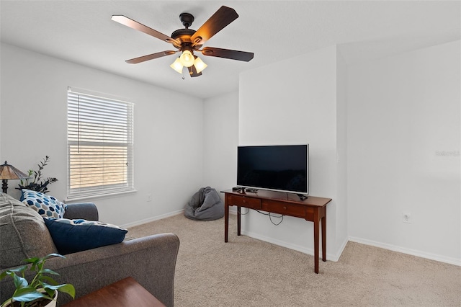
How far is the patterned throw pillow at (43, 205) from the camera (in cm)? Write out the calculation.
Endpoints: (20, 196), (65, 212)
Physical span ≈ 40.6 cm
Span in pixels = √((65 - 20)² + (212 - 196)²) = 48 px
Focal length ≈ 230 px
Distance from the camera = focal length × physical span / span in pixels = 230 × 40.6 / 48 = 194.5 cm
